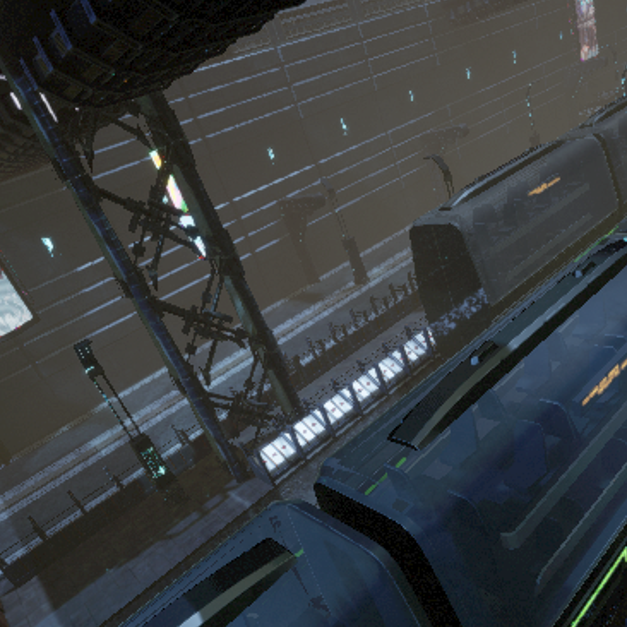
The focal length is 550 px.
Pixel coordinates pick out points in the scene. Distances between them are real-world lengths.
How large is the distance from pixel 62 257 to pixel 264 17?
19.5m

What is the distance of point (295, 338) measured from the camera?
25723mm

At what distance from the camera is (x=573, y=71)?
1791 inches

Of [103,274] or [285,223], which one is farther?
[285,223]

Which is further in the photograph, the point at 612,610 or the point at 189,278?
the point at 189,278

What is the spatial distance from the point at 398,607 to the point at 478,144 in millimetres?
40246

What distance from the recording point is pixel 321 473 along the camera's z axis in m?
15.9

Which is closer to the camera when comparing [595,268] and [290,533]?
[595,268]

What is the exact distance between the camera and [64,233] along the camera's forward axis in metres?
26.1

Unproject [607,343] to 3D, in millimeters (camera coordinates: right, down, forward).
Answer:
(4806, 494, 8493)

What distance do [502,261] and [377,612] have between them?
14891mm

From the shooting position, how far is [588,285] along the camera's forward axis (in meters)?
8.32

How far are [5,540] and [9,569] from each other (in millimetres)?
3308

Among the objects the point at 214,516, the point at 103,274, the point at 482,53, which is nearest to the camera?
the point at 214,516

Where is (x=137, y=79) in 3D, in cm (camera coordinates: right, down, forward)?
(-317, -423, 1126)

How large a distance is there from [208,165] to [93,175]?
219 inches

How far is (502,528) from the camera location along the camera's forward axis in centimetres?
680

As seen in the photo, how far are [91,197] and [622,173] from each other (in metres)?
21.6

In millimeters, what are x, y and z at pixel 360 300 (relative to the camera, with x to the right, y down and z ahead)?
(2444, -513, 27258)

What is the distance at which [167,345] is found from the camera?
14733mm

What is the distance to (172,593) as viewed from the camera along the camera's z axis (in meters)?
13.5

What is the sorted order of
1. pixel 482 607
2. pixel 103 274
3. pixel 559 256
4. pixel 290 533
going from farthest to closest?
pixel 103 274
pixel 559 256
pixel 290 533
pixel 482 607

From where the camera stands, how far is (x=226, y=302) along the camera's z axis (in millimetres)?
30580
